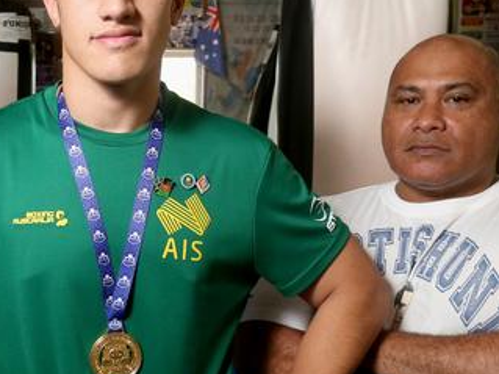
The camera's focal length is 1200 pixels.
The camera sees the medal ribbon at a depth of six feet.
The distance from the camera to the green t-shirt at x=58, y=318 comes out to six feet.
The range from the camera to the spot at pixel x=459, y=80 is seven feet.
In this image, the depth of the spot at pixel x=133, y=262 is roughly six feet.
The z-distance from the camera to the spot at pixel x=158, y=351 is six feet.
